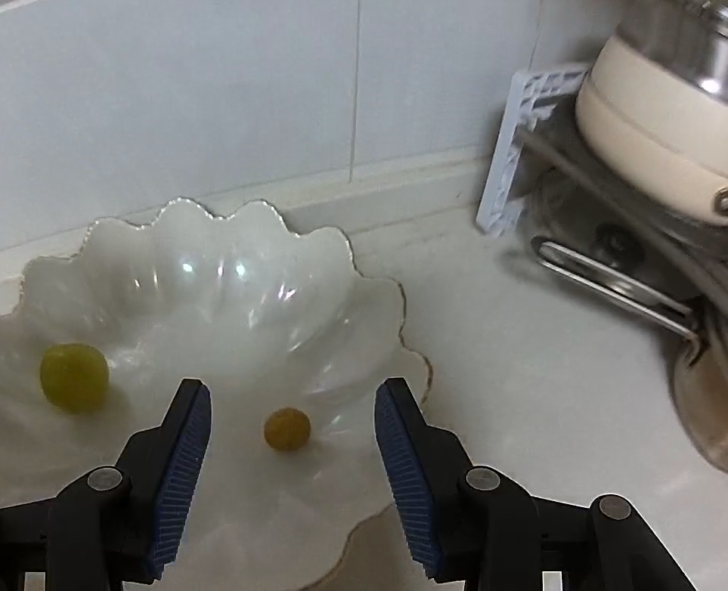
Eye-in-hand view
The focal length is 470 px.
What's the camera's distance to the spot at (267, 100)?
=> Measured from the camera, the spot at (267, 100) is 315 mm away.
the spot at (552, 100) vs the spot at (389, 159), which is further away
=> Given the spot at (552, 100) and the spot at (389, 159), the farther one from the lens is the spot at (389, 159).
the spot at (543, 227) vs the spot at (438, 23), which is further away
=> In this photo, of the spot at (543, 227) and the spot at (438, 23), the more distant one is the spot at (543, 227).
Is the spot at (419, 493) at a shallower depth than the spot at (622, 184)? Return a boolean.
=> true
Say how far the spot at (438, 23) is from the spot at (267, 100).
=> The spot at (438, 23) and the spot at (267, 100) sit about 153 mm from each other.
